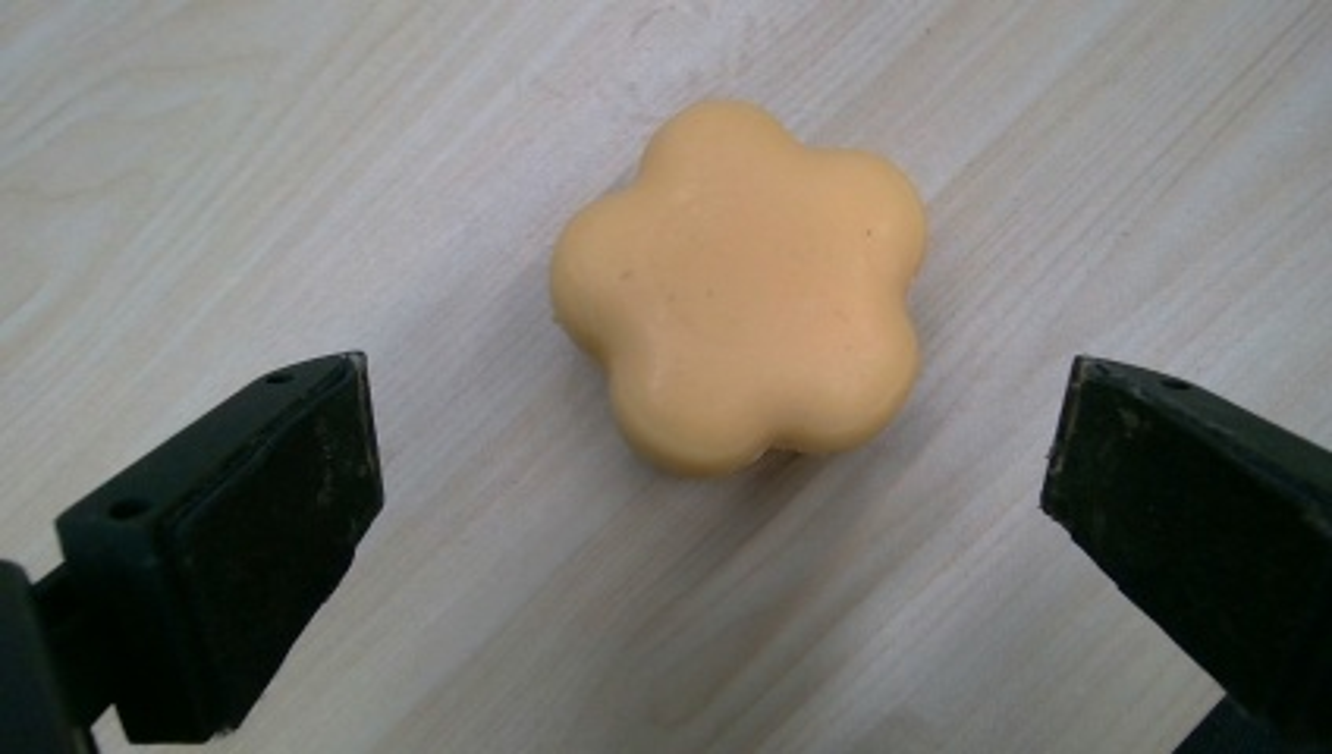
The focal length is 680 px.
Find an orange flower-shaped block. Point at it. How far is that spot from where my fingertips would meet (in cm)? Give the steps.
Where the fingertips would meet: pixel (727, 389), depth ≈ 11.2 cm
Orange flower-shaped block: pixel (736, 284), depth ≈ 10.8 cm
Forward = object depth - fingertip depth = 10.8 - 11.2 = -0.4 cm
Right of the fingertips ≈ 0.1 cm
Down from the fingertips ≈ -1.7 cm
Distance = √(forward² + right² + down²) = √((-0.4)² + 0.1² + (-1.7)²) = 1.7 cm
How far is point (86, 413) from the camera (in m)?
0.144
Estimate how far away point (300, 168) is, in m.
0.150
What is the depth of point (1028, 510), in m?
0.136
